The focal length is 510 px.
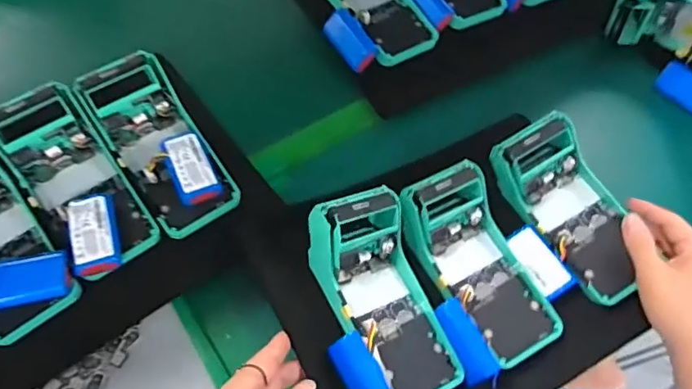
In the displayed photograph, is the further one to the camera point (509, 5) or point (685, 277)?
point (509, 5)

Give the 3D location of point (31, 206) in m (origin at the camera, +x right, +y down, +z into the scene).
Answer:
(-0.271, 0.011, 0.441)

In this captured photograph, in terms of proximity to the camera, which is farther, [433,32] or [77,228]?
[433,32]

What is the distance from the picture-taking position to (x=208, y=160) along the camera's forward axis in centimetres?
46.9

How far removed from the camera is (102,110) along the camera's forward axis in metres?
0.464

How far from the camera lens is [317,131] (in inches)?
21.31

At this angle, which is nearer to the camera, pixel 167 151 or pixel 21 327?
pixel 21 327

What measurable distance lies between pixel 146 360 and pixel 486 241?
1.055 ft

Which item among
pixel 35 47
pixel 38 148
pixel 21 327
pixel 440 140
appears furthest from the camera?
pixel 35 47

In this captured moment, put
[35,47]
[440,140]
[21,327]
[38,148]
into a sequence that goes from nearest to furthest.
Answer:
[21,327] → [38,148] → [440,140] → [35,47]

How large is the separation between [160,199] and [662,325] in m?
0.444

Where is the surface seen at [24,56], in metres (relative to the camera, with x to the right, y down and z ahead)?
(-0.438, -0.189, 0.699)

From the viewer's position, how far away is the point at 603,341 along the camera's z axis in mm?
459

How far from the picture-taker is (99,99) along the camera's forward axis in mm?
468

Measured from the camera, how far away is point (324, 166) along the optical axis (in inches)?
20.58

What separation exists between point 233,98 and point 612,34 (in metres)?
0.617

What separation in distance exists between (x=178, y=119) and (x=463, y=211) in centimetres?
29.3

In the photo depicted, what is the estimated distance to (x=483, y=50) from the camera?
0.604 meters

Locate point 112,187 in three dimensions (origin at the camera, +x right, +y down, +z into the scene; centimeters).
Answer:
(-21.5, -0.7, 47.2)

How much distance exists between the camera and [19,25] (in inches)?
26.70

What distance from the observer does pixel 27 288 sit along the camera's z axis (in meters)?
0.405

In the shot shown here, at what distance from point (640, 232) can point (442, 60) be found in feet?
0.915

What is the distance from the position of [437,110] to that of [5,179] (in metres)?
0.431
